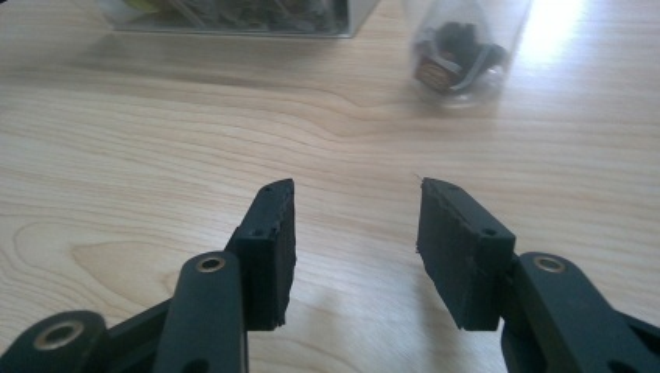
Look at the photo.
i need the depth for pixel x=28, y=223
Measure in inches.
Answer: 6.9 inches.
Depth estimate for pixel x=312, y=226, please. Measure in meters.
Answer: 0.144 meters.
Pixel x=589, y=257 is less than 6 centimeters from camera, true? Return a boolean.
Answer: False
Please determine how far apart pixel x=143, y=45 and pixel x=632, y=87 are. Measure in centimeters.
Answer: 34.9 centimeters.
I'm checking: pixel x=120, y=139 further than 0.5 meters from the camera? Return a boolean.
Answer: False
